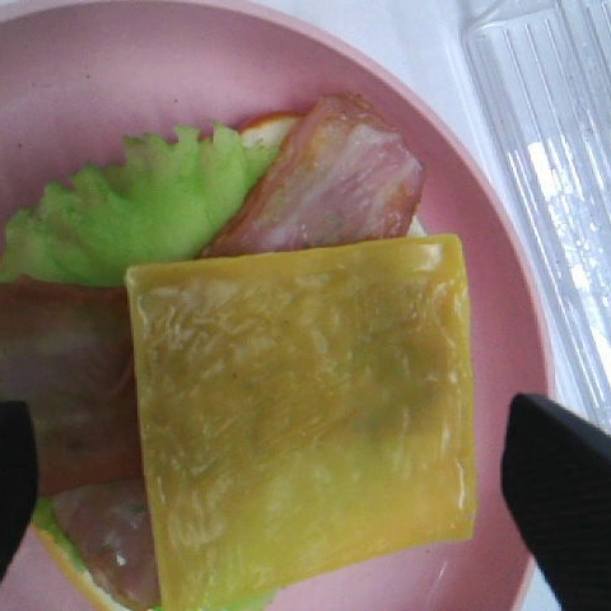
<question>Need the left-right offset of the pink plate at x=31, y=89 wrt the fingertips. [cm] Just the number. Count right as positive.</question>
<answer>-5.8</answer>
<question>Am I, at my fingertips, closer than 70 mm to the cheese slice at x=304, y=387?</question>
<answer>Yes.</answer>
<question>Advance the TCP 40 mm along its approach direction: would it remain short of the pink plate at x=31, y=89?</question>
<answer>Yes.</answer>
